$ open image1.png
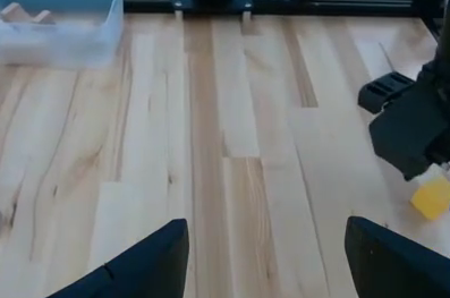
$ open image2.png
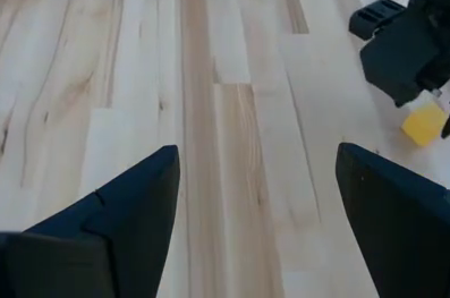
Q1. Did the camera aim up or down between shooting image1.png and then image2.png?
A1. down

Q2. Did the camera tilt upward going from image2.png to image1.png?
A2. yes

